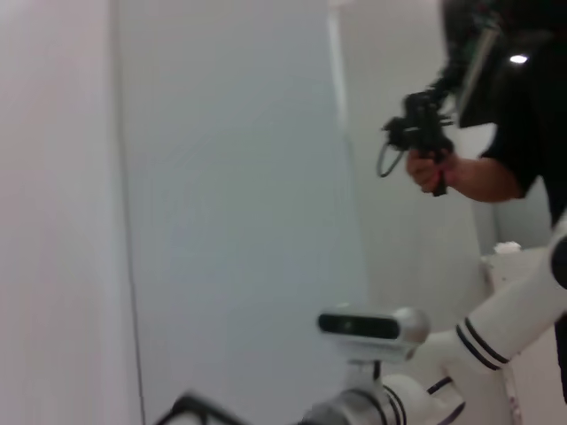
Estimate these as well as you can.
(1) Say which is more distant from the camera: the spot at x=237, y=345 or the spot at x=503, y=404.
Solution: spot at x=503, y=404
(2) From the spot at x=221, y=88, how far is the spot at x=237, y=345? In mm, please.
Solution: 426
(3) How far is the spot at x=221, y=88 from me, looking through this camera? In mm, please.
Solution: 913
(4) What's the z-distance of the spot at x=280, y=63 from the camera? In mm, please.
Solution: 912
(5) What's the camera depth reading for the spot at x=129, y=26? In mm, please.
Solution: 948
(6) How far from the camera would you say the spot at x=134, y=344 is? In mm, please.
Solution: 857
